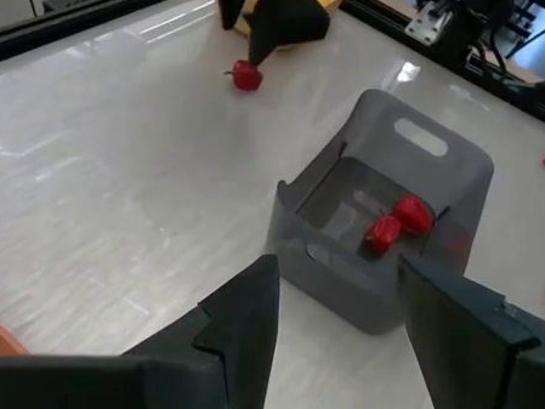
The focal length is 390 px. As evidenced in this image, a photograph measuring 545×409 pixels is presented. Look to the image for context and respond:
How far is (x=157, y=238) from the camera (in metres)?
0.312

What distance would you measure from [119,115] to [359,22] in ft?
1.478

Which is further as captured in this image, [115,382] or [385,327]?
[385,327]

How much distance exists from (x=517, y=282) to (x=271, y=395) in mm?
272

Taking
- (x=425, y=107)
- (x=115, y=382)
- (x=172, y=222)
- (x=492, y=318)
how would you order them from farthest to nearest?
(x=425, y=107)
(x=172, y=222)
(x=492, y=318)
(x=115, y=382)

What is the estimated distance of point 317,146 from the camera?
0.425 metres

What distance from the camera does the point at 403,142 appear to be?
1.271 feet

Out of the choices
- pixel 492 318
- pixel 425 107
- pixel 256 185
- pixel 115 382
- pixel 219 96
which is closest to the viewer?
pixel 115 382

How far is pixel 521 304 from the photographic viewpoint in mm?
354

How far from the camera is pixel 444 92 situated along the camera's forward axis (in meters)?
0.573

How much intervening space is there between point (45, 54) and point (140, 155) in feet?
0.537

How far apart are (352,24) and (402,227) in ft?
1.353

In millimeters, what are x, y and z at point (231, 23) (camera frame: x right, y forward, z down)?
(-46, 446, -203)

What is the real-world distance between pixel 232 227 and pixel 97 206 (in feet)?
0.348

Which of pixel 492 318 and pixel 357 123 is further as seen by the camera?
pixel 357 123

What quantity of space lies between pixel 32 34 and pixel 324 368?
424mm

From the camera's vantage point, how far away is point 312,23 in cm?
33.4

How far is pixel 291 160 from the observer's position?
0.401 metres

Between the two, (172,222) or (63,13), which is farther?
(63,13)

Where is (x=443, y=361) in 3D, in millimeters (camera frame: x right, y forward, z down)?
(34, 75, 31)

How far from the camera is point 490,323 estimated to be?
6.3 cm

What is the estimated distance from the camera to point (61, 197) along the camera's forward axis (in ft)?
1.034

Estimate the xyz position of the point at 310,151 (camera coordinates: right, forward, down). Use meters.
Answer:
(0.041, 0.417, -0.057)
